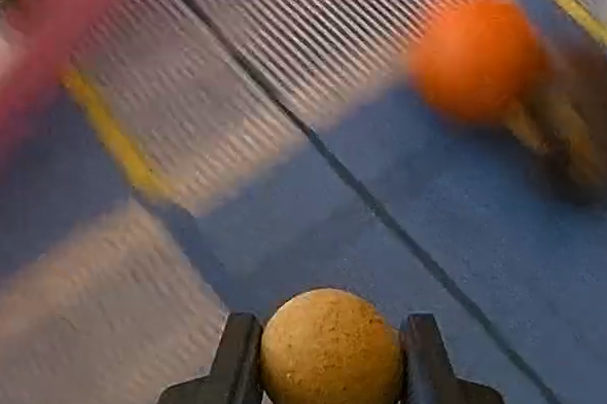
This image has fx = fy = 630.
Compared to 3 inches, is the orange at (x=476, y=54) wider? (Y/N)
N
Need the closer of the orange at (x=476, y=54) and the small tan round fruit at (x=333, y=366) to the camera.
Of the two, the orange at (x=476, y=54) and the small tan round fruit at (x=333, y=366), the one nearest the camera is the small tan round fruit.
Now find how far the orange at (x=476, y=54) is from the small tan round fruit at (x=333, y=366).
Between the small tan round fruit at (x=333, y=366) and the orange at (x=476, y=54), the distance is 0.099 metres.
